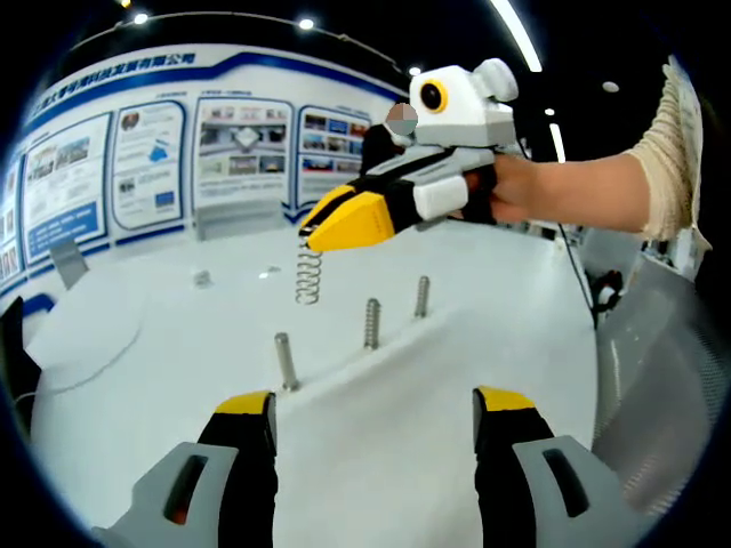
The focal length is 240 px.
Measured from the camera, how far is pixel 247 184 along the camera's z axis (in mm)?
1828

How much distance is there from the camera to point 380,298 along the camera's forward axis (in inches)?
15.42

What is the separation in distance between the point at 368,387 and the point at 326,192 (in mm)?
2480

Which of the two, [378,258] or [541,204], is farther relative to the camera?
[378,258]

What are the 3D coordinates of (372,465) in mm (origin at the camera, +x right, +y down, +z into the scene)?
(2, 128, 132)

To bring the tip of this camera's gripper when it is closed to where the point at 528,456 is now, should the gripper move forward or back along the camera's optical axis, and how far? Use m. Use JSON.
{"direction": "back", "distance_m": 0.070}

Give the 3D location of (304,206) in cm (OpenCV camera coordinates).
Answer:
(-65.6, -73.8, 230.4)

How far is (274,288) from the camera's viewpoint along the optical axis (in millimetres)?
410

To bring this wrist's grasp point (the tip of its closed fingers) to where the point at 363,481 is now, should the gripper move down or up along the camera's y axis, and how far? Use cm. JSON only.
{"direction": "down", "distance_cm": 7.5}

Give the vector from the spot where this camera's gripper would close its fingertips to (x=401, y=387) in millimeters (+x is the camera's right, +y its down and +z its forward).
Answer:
(26, 42, 93)

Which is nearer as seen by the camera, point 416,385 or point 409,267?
point 416,385

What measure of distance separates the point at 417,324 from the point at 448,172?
0.23 meters

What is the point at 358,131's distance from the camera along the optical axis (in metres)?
2.43

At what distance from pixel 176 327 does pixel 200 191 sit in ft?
6.18

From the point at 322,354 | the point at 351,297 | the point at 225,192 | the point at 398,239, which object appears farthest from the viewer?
the point at 225,192

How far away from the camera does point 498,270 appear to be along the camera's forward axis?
57.6cm

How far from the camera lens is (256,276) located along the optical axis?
46.1 cm

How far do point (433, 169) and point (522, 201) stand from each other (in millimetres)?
94

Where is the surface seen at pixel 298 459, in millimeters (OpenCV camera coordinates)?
(-50, 127, 131)

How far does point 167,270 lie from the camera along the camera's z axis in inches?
18.90

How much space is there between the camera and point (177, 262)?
544 millimetres

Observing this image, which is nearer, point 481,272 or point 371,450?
point 371,450

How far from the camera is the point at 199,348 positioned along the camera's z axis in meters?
0.23

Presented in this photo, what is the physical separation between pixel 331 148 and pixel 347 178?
39.8 centimetres

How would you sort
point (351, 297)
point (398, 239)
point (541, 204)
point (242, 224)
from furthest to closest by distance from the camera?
point (242, 224), point (398, 239), point (351, 297), point (541, 204)

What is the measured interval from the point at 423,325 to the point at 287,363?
0.19 metres

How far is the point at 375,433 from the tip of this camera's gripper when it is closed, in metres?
0.07
